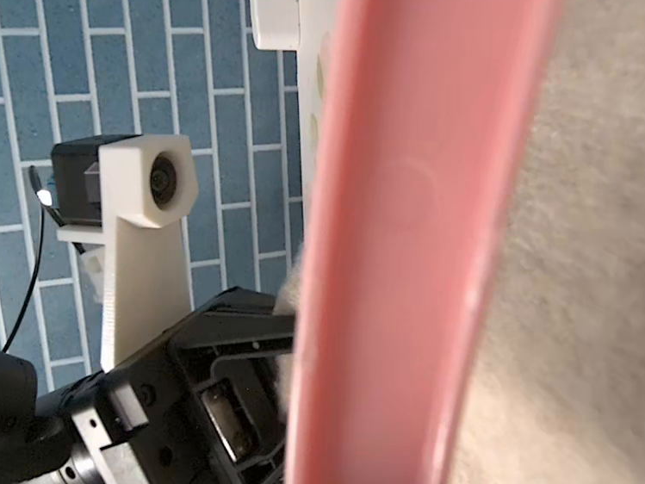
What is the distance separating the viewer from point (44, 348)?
676mm

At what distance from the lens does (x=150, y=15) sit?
0.613 meters

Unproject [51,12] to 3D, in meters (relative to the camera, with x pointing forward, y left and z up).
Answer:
(0.582, 0.274, 0.218)

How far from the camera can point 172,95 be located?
2.109 feet

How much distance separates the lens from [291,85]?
2.225ft

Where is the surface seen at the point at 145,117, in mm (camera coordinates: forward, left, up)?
(640, 195, 130)

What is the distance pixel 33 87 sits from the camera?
0.597 metres

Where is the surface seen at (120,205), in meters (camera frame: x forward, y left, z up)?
(0.205, 0.071, 0.012)

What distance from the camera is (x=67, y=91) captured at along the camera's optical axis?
1.994 feet

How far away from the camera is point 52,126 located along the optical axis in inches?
24.12

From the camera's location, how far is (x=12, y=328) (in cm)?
61.8

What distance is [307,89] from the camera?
0.582 metres
